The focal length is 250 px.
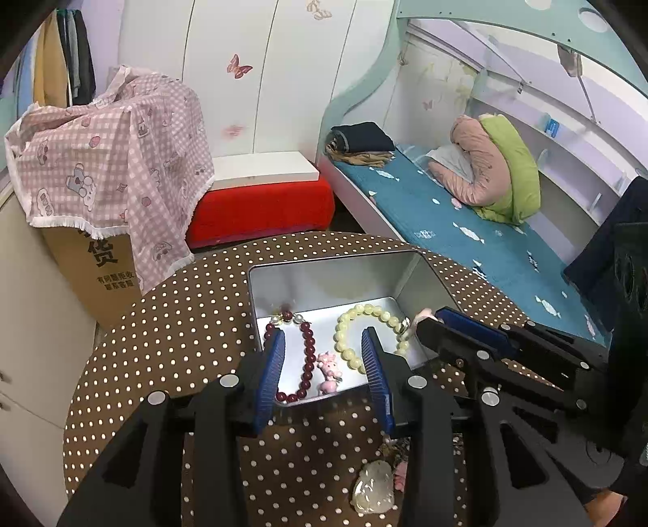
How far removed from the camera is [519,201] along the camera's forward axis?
102.4cm

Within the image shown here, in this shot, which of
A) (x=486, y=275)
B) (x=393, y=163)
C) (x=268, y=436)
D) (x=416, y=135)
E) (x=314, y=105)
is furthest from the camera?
(x=416, y=135)

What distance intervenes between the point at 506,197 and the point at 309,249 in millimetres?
1298

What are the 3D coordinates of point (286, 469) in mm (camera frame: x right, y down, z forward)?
(-27, 136, 132)

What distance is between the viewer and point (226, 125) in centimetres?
107.5

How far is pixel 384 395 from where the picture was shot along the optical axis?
74 mm

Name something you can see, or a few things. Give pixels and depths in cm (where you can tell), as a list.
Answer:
- pale stone pendant [373, 487]
- dark red bead bracelet [309, 357]
- pale yellow bead bracelet [357, 320]
- bed [466, 227]: 101.8 cm
- cloth-draped cardboard box [101, 260]
- red bench [263, 207]: 113.0 cm

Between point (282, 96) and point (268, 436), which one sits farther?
point (282, 96)

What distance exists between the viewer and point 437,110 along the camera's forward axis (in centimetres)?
140.4

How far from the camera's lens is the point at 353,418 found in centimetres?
16.7

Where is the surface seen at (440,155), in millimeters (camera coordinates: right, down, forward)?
(686, -693, 1267)

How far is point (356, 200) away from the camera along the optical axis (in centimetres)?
113.0

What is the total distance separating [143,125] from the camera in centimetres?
40.3

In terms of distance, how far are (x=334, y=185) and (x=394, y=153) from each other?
578 mm

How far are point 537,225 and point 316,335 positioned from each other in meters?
1.80

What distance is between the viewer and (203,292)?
0.722 ft

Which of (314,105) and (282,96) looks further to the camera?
(314,105)

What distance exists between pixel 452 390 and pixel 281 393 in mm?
152
